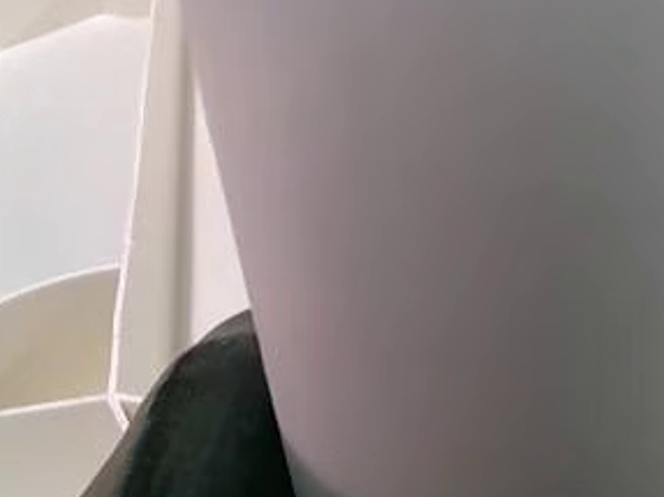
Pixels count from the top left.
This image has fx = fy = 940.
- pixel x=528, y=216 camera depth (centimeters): 5
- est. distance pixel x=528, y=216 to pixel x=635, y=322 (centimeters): 1
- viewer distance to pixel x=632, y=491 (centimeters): 6
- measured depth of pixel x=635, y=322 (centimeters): 5
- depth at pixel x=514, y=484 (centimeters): 6
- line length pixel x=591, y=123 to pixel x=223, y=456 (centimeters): 3
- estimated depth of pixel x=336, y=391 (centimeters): 6
